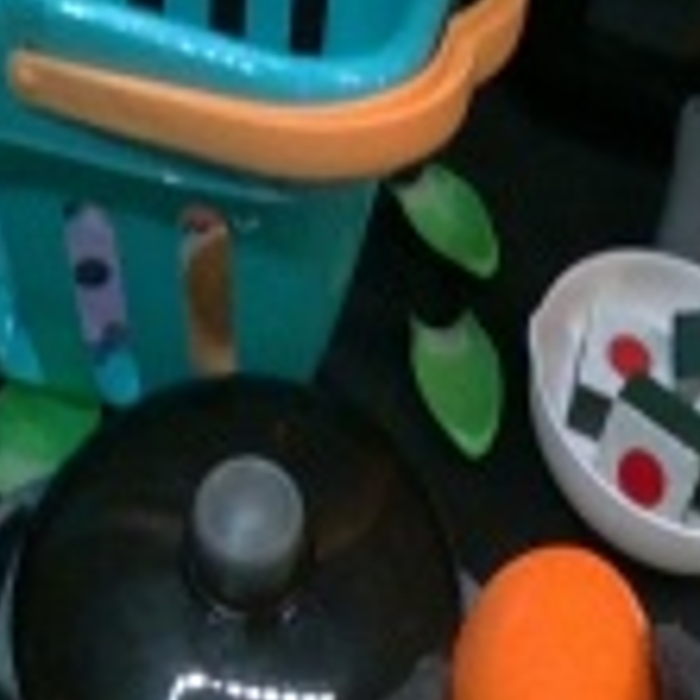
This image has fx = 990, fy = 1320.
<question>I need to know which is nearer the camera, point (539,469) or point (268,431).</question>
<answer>Point (268,431)</answer>
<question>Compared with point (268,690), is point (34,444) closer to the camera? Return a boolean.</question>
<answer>False</answer>
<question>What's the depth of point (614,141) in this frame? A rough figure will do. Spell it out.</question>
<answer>Forty-seven centimetres</answer>
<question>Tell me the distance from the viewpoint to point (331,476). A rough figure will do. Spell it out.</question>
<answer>Twenty-five centimetres</answer>
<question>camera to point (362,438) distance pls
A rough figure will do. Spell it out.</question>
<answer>Twenty-six centimetres</answer>
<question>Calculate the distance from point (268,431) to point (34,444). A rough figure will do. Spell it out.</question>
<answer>Twelve centimetres</answer>
